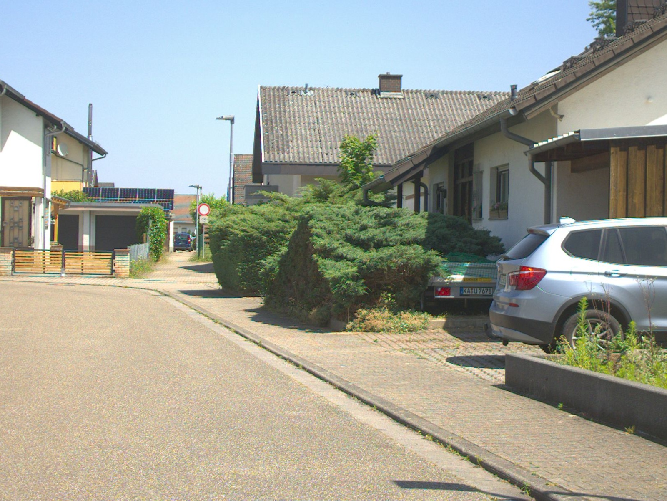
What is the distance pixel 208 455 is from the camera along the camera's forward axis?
9848 millimetres

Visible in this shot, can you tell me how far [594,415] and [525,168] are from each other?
45.9 ft

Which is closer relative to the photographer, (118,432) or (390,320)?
(118,432)

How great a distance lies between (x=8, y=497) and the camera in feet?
26.5

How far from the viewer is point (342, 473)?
9320mm

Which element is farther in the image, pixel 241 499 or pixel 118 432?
pixel 118 432

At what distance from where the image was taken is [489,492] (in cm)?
905

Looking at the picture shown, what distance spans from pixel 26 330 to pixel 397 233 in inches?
260

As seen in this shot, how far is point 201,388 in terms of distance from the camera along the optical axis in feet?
46.1

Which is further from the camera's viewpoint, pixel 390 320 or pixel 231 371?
pixel 390 320

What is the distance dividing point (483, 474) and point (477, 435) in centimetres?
141

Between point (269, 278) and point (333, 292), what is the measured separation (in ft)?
31.8

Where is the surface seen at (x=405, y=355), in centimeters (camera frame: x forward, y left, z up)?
(1810, -91, -131)

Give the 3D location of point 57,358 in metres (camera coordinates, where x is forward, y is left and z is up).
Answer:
(16.89, 3.28, -1.26)

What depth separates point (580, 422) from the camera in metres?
11.8

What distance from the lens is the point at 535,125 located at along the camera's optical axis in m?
24.9

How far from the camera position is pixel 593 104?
22.2m

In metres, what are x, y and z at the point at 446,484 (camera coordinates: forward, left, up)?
(9.16, -0.72, -1.48)

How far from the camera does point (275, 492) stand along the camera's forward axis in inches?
335

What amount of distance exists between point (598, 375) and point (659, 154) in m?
7.16

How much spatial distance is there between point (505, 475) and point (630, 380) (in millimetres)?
2856

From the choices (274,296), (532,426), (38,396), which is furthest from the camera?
(274,296)

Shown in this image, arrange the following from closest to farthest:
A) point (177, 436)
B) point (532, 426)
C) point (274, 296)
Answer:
1. point (177, 436)
2. point (532, 426)
3. point (274, 296)
